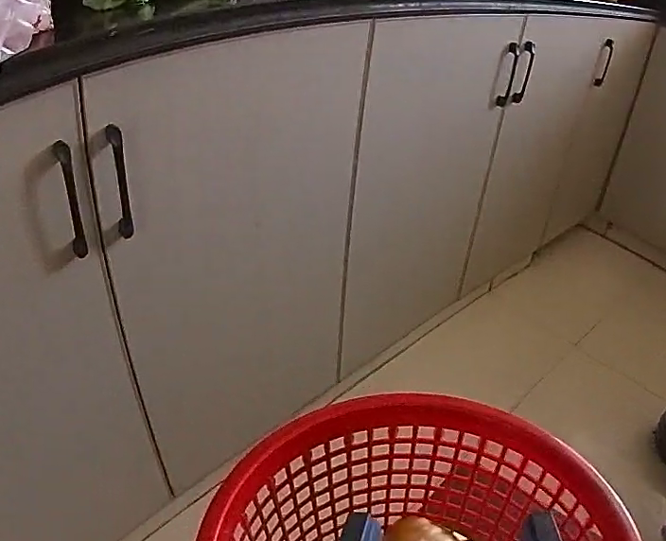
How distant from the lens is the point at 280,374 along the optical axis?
3.143ft

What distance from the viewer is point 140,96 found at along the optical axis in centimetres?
54.9

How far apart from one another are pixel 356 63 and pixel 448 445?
567mm

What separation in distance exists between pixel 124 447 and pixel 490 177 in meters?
0.845

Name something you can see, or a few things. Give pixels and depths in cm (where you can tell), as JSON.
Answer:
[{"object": "red mesh basket", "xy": [304, 497]}, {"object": "cluttered black counter", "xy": [171, 25], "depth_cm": 52.9}]

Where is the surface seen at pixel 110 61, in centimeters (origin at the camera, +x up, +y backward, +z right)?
(20.3, -50.3, -21.6)

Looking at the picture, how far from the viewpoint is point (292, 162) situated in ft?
2.462

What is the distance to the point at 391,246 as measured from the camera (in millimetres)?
1016

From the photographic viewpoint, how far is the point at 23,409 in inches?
23.43

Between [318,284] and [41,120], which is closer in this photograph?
[41,120]

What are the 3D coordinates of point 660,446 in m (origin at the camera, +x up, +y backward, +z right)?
(-0.355, -1.033, 0.679)

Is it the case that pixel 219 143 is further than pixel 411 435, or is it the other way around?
pixel 219 143

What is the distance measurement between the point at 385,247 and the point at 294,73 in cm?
41.0

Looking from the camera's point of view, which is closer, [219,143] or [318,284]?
[219,143]

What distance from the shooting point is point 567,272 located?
1551 millimetres

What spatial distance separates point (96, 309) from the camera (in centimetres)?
62.5

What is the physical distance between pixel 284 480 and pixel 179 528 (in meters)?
0.724

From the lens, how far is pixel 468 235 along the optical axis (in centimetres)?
121.1
